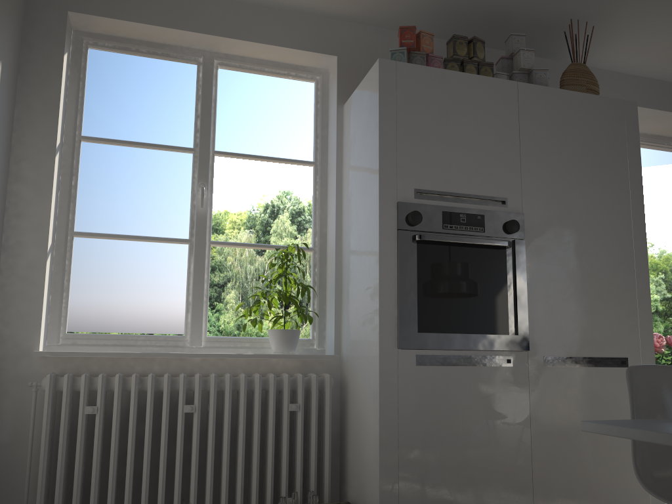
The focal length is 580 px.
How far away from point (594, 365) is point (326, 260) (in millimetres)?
1360

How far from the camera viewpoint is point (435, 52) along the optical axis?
3.20 m

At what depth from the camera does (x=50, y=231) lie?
8.26 feet

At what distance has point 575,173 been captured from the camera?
2.72 m

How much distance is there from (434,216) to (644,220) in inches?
44.4

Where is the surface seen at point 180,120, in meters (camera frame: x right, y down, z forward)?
(-0.78, -0.78, 2.92)

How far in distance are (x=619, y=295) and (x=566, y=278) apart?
0.30 metres

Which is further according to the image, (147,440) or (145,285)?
(145,285)

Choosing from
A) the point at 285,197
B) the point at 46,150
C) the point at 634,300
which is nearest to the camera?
the point at 46,150

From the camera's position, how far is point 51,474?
7.79ft

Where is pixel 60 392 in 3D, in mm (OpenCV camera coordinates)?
(-1151, 492, 2425)

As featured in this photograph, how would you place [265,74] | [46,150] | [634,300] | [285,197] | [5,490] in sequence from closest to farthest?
[5,490] → [46,150] → [634,300] → [265,74] → [285,197]

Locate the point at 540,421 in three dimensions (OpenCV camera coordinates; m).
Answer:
(0.87, 0.63, 2.49)

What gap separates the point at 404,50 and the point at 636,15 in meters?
1.33

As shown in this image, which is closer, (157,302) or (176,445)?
(176,445)

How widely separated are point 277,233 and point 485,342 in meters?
10.1

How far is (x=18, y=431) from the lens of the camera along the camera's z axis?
2363 millimetres

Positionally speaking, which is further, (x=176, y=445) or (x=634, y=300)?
(x=634, y=300)

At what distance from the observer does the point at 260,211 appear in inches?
480

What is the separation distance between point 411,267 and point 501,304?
1.46 feet

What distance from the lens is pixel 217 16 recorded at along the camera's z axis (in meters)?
2.86

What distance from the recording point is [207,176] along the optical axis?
2888mm

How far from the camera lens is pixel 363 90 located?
2.68 metres
